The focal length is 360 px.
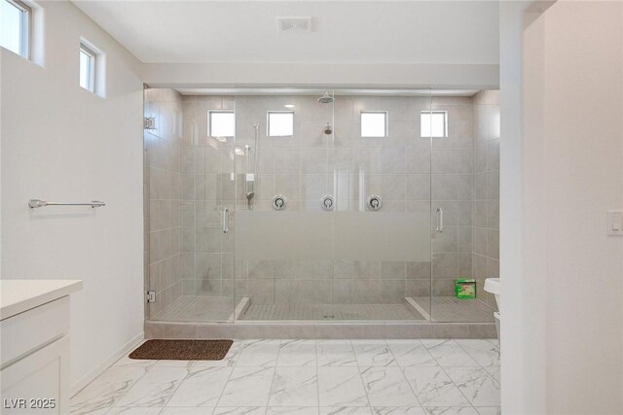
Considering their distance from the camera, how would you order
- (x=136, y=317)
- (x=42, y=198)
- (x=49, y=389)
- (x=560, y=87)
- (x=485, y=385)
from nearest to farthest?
1. (x=49, y=389)
2. (x=560, y=87)
3. (x=42, y=198)
4. (x=485, y=385)
5. (x=136, y=317)

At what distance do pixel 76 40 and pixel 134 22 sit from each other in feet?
1.34

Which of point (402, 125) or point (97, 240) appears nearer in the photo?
point (97, 240)

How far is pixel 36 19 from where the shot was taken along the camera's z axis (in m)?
2.07

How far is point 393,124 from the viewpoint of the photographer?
339 centimetres

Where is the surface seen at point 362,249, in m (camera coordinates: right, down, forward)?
(0.47, 0.39, 3.37)

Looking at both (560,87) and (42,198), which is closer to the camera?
(560,87)

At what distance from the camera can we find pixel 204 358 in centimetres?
288

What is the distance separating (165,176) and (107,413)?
7.15 feet

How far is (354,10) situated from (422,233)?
2.00 m

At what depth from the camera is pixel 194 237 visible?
3.80 meters

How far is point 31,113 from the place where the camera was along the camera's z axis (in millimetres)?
1953

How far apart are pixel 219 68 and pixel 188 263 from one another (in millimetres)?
1988

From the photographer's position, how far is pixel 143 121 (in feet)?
10.9

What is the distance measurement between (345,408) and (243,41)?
8.80ft

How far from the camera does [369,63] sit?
3.27 metres

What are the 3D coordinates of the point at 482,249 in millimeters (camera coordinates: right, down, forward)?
(1745, 428, 3709)

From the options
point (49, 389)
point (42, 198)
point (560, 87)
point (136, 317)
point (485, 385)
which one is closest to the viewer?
point (49, 389)

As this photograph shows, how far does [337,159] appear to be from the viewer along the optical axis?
3359mm

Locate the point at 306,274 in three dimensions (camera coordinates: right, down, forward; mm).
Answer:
(-51, 635, 3436)

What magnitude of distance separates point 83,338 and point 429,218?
9.60 ft

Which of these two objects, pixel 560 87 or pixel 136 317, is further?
pixel 136 317

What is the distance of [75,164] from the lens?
233 cm
